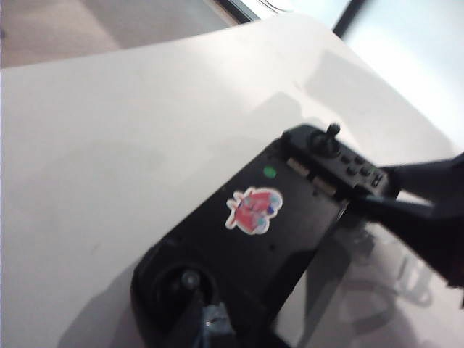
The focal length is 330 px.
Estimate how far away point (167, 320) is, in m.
0.161
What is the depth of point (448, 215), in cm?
20.4
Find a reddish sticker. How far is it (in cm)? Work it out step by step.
Pixel: (254, 206)
Edges: (230, 210), (277, 211)
Size in the image = √((277 - 230)² + (211 - 210)²) = 47 px
True size ≈ 3.5 cm
Distance = focal length × true size / size in the image = 330 × 3.5 / 47 = 24.6 cm
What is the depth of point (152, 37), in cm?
152.6
